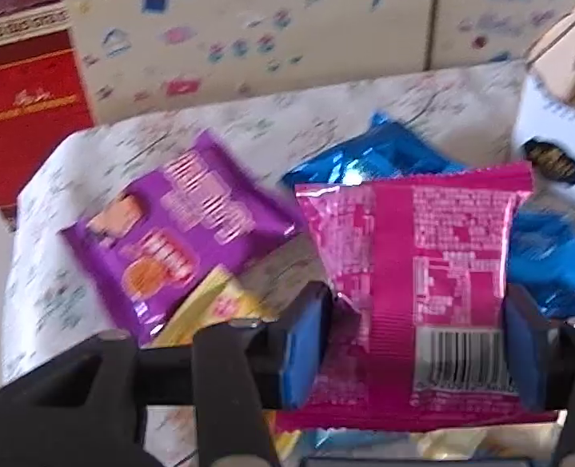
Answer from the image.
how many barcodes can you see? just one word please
one
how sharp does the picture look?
a bit soft and blurry
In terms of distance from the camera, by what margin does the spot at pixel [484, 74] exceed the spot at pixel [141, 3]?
0.060 meters
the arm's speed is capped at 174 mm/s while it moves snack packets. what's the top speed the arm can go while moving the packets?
it can go up to 174 mm/s.
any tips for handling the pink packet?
squeeze it gently so the wrapper doesn't tear and whatever's inside doesn't get crushed.
